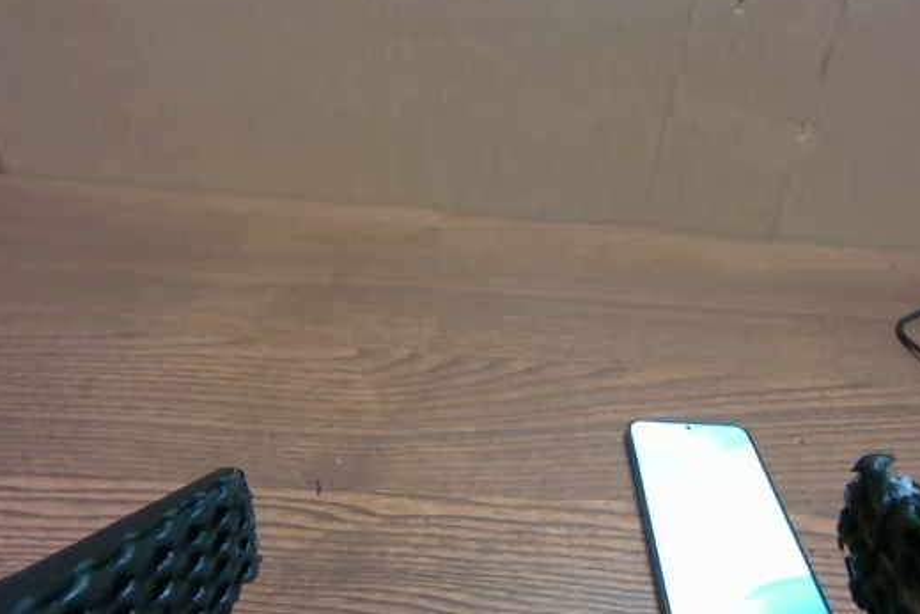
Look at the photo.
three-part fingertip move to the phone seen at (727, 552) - right 95 mm; down 164 mm; forward 126 mm
